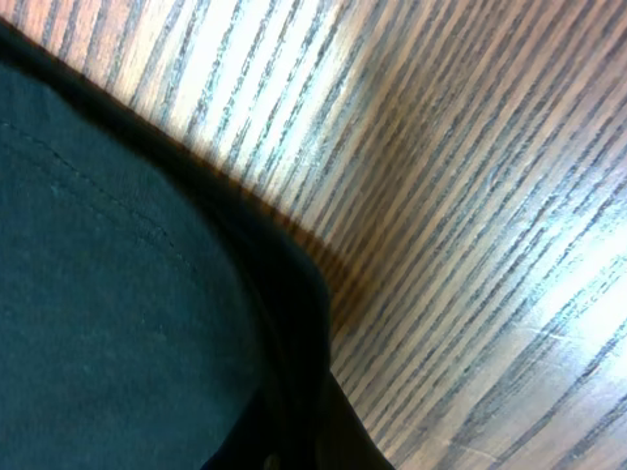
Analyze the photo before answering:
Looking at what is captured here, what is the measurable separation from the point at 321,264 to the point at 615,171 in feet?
0.198

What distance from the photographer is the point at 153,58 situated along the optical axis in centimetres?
8.7

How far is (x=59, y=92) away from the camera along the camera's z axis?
93 millimetres

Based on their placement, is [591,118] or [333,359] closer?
[591,118]

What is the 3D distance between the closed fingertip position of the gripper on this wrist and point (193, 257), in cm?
3.8

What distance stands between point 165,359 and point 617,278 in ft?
0.346

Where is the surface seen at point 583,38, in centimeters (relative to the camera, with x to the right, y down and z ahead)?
(4.7, -3.4, 7.5)

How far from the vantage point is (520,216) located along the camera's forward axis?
0.087 m

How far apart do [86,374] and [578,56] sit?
0.137m

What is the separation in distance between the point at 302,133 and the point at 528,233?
0.165 ft

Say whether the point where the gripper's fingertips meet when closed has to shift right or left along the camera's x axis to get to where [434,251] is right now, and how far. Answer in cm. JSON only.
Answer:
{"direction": "right", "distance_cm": 3.0}

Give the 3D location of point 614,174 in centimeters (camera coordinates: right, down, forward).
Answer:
(5.7, -1.2, 8.2)

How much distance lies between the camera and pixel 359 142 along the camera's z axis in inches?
3.41

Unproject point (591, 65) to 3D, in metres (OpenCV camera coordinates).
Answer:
(0.049, -0.030, 0.076)

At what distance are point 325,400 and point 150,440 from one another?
0.075m

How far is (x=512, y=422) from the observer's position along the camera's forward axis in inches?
4.04

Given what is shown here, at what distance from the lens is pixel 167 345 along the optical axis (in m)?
0.107

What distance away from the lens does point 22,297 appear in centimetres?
11.0

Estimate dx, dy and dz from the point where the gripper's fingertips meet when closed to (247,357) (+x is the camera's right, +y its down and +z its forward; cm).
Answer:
(-1.3, -0.4, 1.0)

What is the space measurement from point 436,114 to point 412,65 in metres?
0.010

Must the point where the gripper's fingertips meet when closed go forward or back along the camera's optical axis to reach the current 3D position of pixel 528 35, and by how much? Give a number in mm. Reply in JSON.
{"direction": "back", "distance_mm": 19}

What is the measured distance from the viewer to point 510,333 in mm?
95

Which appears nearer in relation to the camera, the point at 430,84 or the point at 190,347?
the point at 430,84

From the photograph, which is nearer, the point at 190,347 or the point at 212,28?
the point at 212,28

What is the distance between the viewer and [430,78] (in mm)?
81
